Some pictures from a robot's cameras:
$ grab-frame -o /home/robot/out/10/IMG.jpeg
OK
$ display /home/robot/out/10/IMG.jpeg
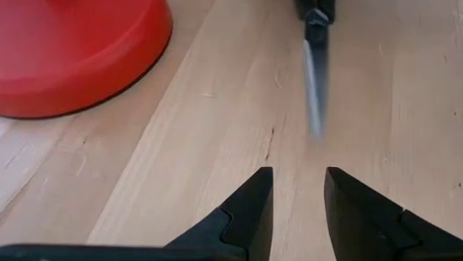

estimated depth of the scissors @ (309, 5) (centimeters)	21.7
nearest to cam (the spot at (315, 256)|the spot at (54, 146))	spot at (315, 256)
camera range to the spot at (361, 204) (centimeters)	7.4
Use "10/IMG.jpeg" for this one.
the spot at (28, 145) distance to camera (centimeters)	19.6
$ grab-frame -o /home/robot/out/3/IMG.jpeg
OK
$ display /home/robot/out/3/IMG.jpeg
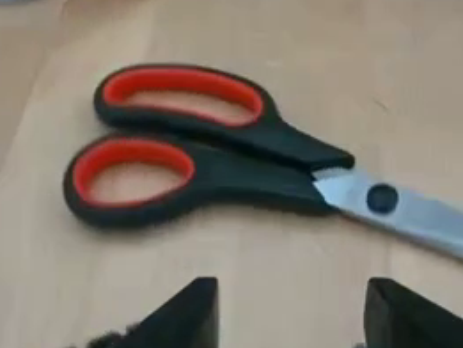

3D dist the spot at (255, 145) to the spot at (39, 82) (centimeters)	10.6
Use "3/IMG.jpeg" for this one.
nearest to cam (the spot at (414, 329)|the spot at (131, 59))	spot at (414, 329)
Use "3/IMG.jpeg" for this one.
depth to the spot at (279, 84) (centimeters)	22.8
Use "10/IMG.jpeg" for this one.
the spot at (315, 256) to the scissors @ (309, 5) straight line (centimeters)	16.3
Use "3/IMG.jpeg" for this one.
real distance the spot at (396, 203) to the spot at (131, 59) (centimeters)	13.0
